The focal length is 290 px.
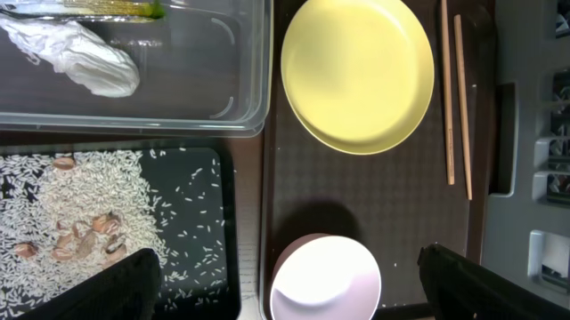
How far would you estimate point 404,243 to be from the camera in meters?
0.364

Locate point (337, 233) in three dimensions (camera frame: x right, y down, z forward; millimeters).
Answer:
(60, 86, 340)

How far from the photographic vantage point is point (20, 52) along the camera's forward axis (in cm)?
24.8

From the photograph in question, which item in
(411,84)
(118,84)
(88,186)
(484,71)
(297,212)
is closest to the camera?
(118,84)

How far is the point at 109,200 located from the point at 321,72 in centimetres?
25.2

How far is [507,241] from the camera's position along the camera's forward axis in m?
0.369

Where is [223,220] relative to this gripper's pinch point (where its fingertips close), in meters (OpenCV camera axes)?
(-0.066, 0.029, 0.208)

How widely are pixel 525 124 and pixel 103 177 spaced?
477 mm

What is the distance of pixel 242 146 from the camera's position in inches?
12.07

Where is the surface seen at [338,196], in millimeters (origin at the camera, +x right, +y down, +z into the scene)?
(60, 43, 338)

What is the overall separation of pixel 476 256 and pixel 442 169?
0.136 m

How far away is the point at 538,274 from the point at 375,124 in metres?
0.266

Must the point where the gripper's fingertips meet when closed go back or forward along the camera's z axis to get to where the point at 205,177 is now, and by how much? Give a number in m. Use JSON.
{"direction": "forward", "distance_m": 0.201}

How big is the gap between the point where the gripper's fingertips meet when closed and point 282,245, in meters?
0.236

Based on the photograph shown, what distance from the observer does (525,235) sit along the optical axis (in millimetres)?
349

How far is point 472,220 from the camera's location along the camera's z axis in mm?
387

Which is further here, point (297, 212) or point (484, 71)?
point (484, 71)

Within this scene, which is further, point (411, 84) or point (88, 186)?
point (411, 84)

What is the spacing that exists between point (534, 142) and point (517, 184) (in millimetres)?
55

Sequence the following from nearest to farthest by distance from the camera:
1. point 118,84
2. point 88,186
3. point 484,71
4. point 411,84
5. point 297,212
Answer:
1. point 118,84
2. point 88,186
3. point 297,212
4. point 411,84
5. point 484,71

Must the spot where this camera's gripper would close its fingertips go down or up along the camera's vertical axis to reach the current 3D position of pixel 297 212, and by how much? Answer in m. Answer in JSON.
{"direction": "down", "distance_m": 0.024}

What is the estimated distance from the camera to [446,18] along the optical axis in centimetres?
35.9

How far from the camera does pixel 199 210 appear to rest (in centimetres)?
29.7

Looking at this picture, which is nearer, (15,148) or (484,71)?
(15,148)

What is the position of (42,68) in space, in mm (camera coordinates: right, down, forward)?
(-216, -81, 252)

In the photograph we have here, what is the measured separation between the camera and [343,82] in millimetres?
330

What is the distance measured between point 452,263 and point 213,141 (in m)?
0.255
